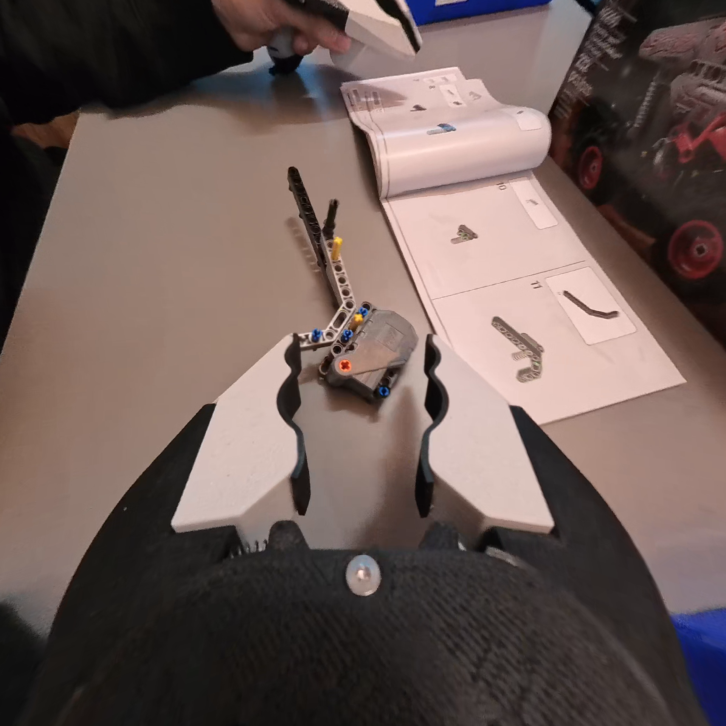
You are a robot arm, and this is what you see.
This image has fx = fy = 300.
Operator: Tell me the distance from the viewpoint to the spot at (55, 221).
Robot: About 24.7 cm.
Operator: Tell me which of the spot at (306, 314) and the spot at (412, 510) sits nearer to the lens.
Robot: The spot at (412, 510).
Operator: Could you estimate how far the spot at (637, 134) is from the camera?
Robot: About 19.6 cm.
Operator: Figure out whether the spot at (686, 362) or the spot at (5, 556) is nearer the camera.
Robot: The spot at (5, 556).
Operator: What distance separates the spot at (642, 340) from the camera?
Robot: About 18.9 cm.
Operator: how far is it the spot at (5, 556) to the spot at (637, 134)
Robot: About 43.3 cm.
